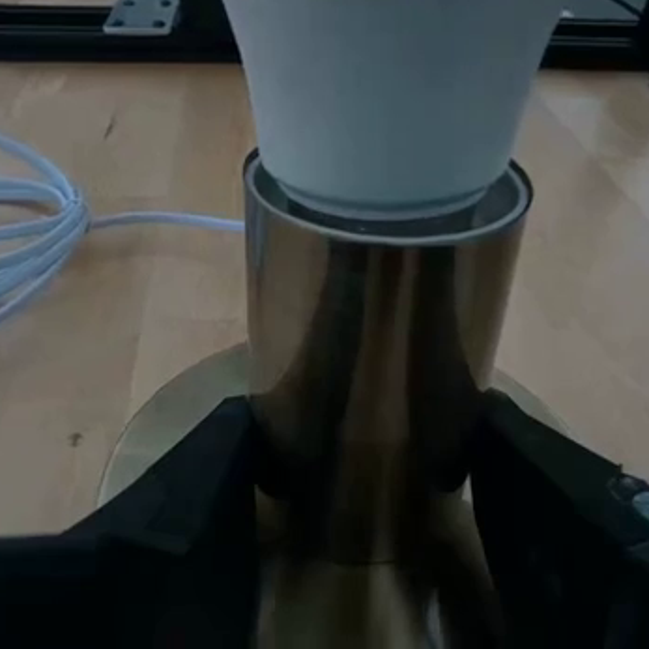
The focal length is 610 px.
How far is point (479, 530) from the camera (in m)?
0.095
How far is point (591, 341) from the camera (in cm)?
25.1
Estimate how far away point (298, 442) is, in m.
0.087
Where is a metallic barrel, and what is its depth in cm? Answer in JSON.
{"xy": [376, 294], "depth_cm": 7.1}
